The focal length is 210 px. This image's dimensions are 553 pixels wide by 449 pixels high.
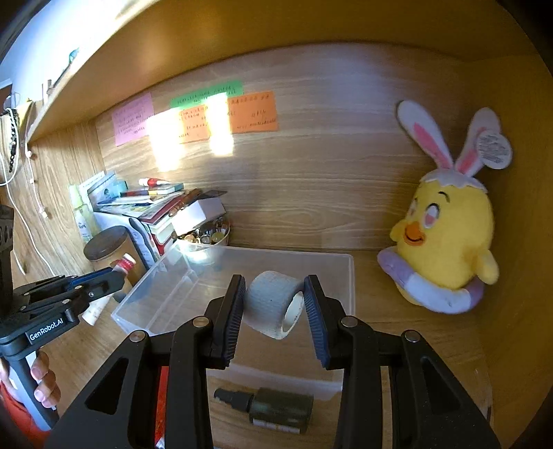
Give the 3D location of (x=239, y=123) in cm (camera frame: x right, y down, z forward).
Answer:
(-5.2, -16.8, 30.6)

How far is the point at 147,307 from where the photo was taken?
24.0cm

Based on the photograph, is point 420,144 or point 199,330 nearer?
point 199,330

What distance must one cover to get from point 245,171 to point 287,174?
71mm

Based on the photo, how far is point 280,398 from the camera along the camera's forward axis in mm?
144

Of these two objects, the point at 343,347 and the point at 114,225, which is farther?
the point at 114,225

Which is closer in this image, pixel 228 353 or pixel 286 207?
pixel 228 353

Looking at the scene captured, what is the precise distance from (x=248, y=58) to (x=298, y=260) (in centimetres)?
30.4

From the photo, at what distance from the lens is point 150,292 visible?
247mm

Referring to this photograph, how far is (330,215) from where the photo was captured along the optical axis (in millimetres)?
351

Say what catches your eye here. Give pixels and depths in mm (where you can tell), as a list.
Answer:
- desk (426, 329): 201 mm
- clear plastic bin (242, 273)
- dark green bottle (277, 409): 132 mm

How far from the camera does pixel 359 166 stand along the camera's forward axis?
0.967 ft

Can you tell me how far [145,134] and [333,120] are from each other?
360 millimetres

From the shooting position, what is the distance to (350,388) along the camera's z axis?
4.6 centimetres

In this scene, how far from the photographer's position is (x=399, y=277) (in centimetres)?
20.5

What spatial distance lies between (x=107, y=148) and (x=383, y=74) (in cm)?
59.7

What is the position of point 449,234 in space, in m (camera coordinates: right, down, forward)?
(0.186, 0.006, 0.168)

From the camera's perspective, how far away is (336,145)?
0.947 feet
